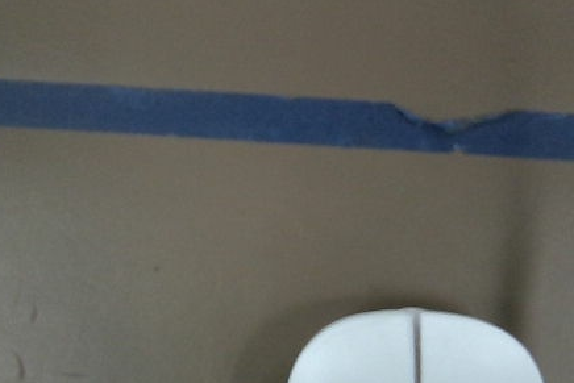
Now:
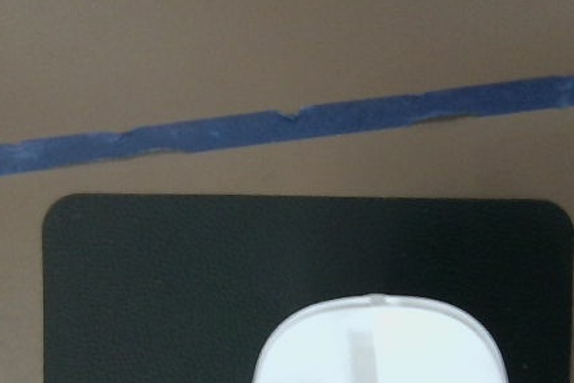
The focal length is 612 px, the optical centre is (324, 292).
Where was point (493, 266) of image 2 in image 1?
out of view
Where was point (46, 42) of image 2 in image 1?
out of view
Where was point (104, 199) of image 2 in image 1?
out of view
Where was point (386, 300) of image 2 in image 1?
moved
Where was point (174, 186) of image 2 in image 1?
out of view
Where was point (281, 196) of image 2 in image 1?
out of view
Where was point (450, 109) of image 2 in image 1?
out of view
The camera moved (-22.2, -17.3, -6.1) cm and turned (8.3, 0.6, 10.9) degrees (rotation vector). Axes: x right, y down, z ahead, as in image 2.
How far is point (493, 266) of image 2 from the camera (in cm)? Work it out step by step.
Same point in image 1: out of view, so can't triangulate
Estimated depth: about 19.3 cm
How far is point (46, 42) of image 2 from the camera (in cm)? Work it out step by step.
Same point in image 1: out of view, so can't triangulate
Estimated depth: about 19.1 cm
